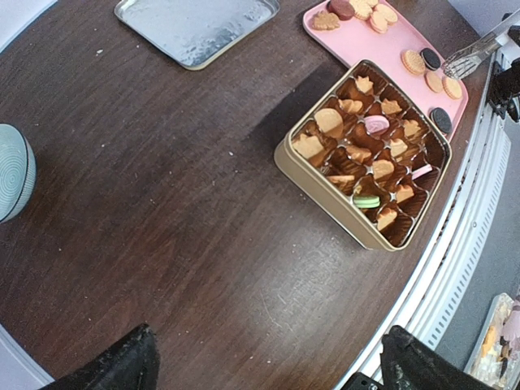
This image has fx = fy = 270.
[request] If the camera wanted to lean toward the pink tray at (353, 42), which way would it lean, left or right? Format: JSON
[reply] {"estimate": "right"}
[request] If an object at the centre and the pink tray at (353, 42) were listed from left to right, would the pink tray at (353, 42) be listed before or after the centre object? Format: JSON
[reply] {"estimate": "after"}
